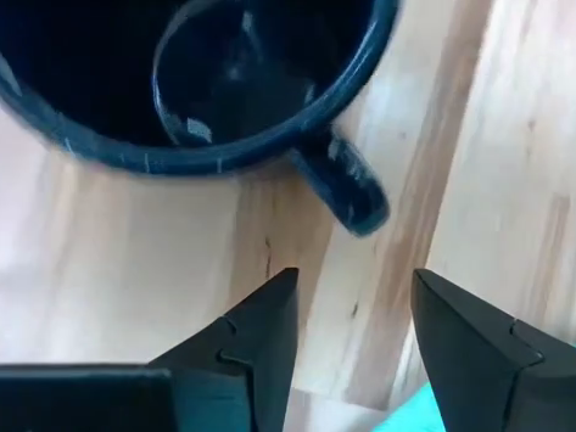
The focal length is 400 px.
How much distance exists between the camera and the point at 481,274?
0.546 feet

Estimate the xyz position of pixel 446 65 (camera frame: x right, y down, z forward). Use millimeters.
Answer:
(70, -67, 169)

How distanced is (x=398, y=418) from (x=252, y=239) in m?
0.10

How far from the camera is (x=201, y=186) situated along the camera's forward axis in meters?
0.17

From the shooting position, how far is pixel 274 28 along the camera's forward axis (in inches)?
6.61

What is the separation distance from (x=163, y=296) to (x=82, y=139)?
4.01 inches

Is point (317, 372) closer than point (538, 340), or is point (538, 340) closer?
point (538, 340)

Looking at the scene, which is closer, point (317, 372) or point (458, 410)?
point (458, 410)

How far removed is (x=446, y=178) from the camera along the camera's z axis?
16.8 centimetres

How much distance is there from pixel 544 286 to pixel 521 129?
0.233 feet

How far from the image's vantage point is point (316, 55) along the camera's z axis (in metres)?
0.17

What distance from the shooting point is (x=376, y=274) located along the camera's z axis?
0.17 metres

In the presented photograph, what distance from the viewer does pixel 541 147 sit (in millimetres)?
166

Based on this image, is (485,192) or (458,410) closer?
(458,410)

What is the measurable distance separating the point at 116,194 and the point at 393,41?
13.9 cm

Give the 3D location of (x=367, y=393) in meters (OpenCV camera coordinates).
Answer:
(0.035, 0.078, 0.169)

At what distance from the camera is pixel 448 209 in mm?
168

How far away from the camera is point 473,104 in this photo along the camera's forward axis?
168 mm

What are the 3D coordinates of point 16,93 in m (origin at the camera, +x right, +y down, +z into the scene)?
(-0.057, -0.026, 0.089)

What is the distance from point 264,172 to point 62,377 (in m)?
0.14

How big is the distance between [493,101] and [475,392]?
14.2 centimetres
